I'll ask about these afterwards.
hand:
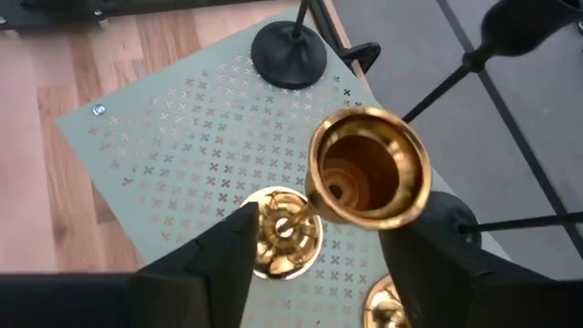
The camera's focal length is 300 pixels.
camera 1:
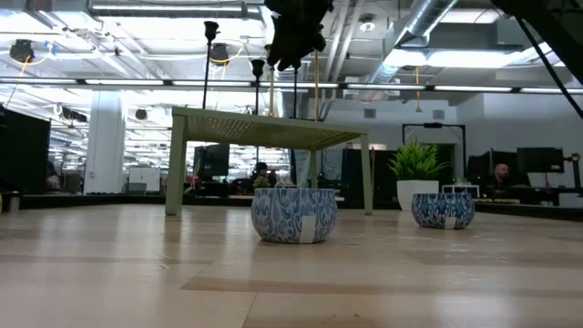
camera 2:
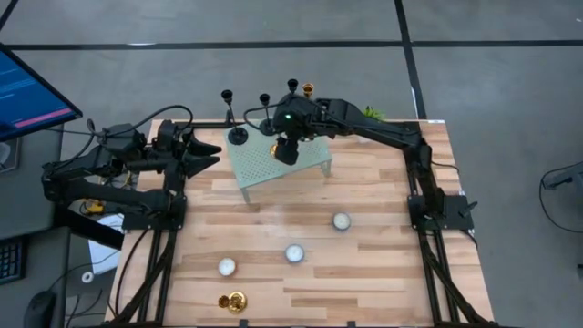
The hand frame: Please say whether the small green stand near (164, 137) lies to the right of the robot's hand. No
